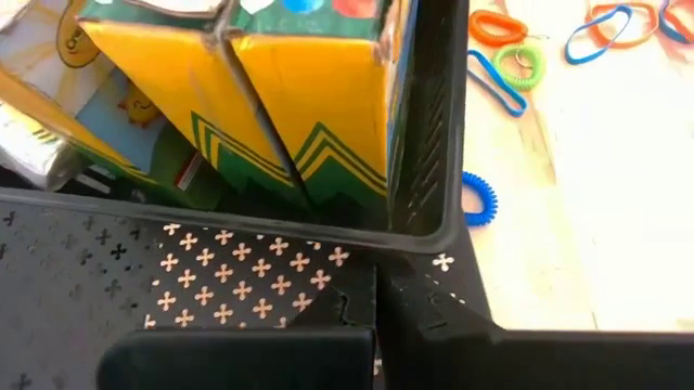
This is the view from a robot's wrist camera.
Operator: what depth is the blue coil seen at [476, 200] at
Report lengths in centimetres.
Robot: 28cm
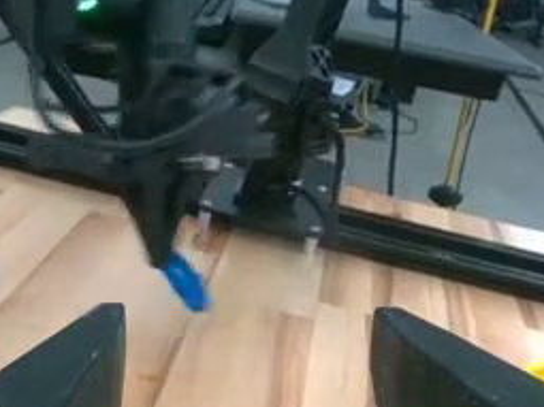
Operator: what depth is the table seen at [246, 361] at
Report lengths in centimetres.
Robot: 50cm
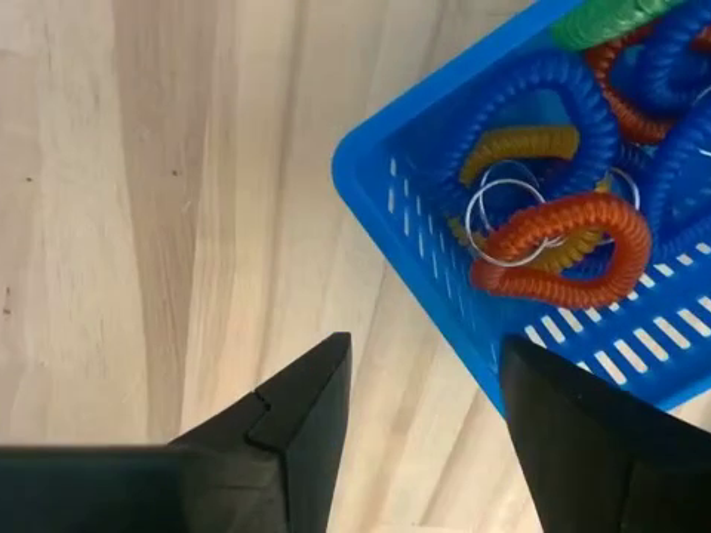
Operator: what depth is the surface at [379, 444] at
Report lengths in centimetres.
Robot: 20cm
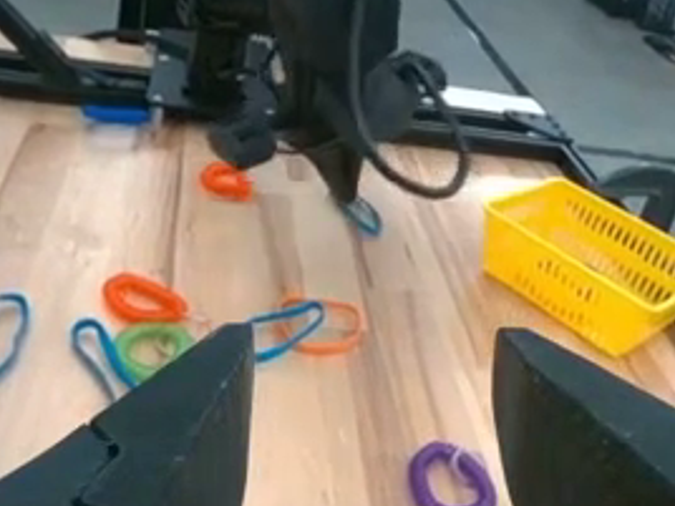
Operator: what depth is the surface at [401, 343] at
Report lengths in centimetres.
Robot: 56cm
